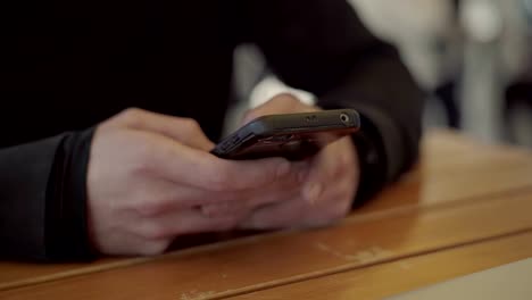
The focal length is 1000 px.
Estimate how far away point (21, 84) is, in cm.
103.0
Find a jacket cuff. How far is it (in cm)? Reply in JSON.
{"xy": [69, 200], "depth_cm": 80.8}
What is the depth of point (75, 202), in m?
0.808
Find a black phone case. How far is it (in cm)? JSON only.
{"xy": [288, 134], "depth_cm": 72.6}
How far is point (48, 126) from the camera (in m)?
1.052
